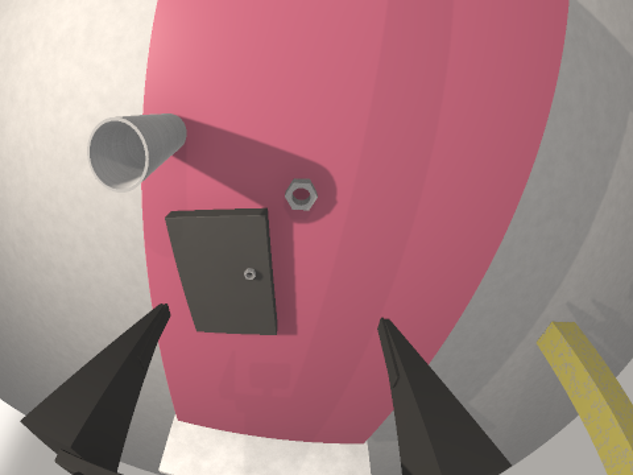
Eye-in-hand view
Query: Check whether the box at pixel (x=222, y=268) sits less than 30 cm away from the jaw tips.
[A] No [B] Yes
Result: B
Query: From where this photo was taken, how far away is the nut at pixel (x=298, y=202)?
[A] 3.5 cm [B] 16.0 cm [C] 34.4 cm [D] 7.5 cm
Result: C
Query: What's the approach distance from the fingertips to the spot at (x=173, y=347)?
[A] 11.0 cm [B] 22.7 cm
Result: B
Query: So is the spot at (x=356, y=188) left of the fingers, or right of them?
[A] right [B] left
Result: A
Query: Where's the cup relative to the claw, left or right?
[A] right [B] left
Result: B
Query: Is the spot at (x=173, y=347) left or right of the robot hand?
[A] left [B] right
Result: A
